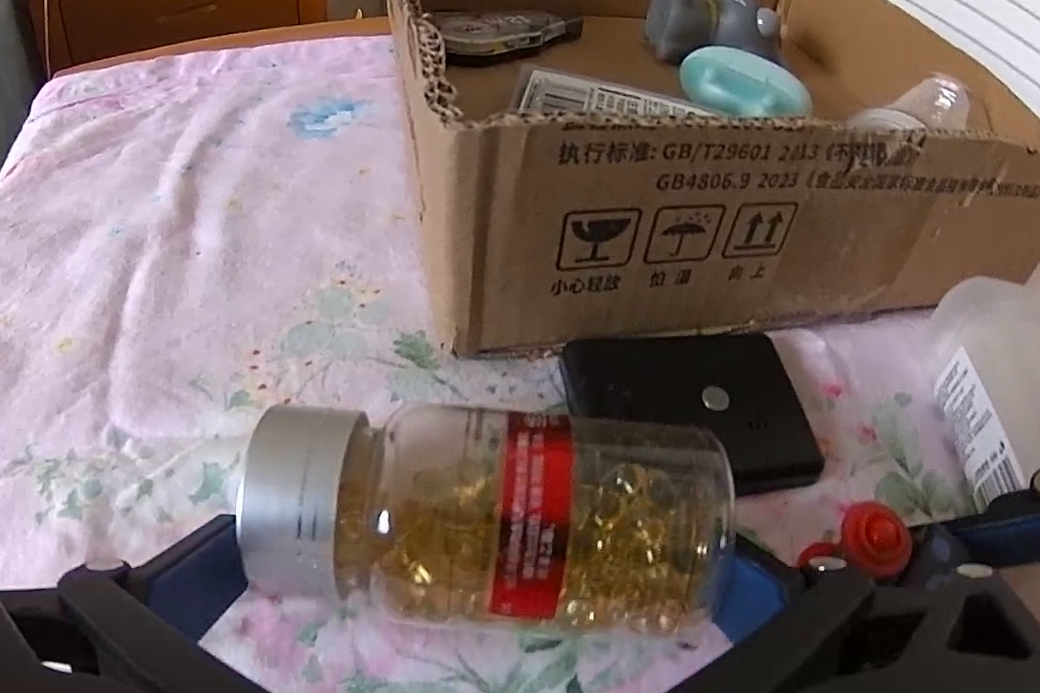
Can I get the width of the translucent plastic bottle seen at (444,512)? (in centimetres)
3.9 cm.
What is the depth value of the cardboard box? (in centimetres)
16.2 cm.
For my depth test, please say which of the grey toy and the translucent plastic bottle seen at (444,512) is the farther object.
The grey toy.
